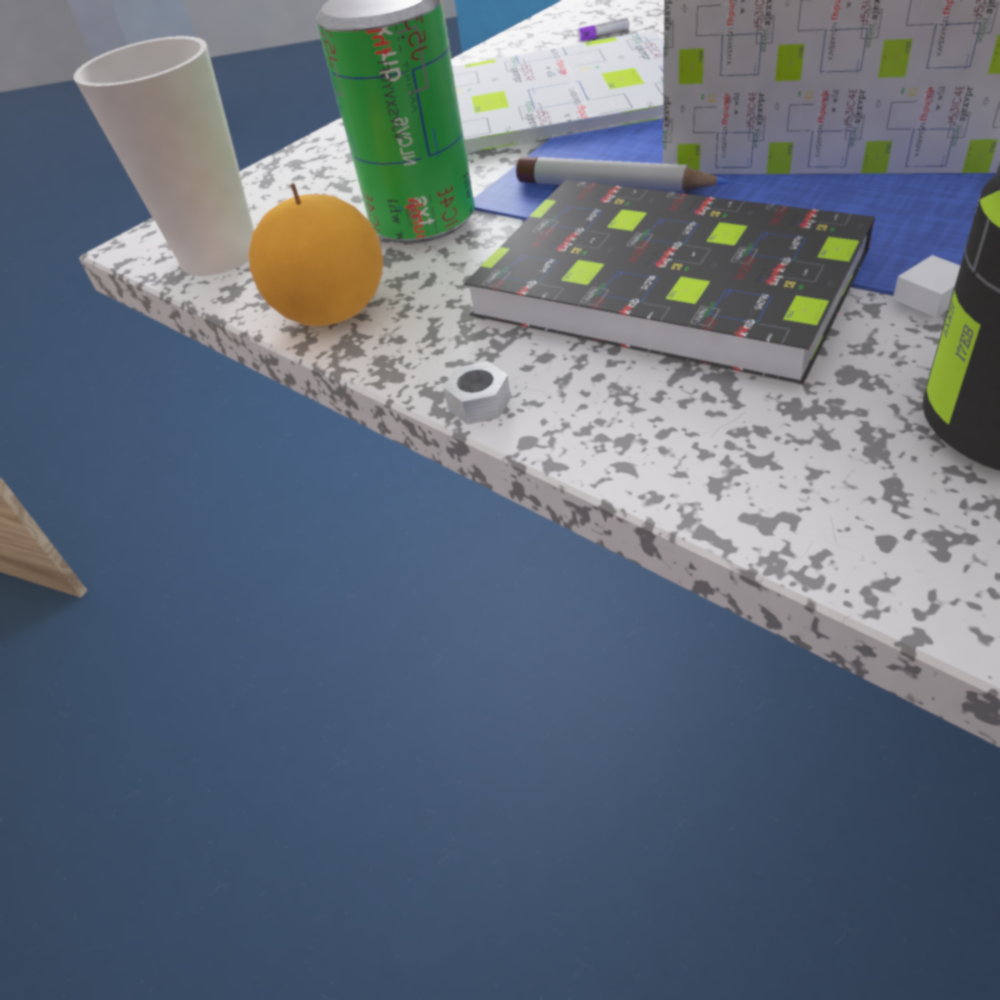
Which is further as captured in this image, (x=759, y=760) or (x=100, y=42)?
(x=100, y=42)

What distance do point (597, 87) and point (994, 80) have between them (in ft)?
0.873

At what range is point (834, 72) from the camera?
45.3cm

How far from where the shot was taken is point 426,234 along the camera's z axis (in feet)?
1.613

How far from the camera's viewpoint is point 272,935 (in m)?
0.876

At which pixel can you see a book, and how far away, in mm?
[561,91], 612 mm

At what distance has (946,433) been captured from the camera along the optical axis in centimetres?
32.2

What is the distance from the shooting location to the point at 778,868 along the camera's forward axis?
0.856 m

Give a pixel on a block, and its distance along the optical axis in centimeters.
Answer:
(927, 286), 38.2 centimeters

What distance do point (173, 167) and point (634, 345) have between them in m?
0.271

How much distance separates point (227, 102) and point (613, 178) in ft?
8.665

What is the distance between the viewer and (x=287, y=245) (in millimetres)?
407

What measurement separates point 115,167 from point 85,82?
7.659 feet

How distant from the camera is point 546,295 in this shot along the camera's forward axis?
405mm

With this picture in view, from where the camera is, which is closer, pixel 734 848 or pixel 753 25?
pixel 753 25

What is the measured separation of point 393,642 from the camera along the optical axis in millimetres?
1120

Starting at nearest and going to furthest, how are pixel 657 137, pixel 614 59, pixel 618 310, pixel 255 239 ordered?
1. pixel 618 310
2. pixel 255 239
3. pixel 657 137
4. pixel 614 59

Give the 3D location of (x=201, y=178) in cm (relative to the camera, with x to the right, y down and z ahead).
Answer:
(-16.6, -17.9, 46.8)

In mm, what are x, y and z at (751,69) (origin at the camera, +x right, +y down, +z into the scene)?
(138, -237, 463)
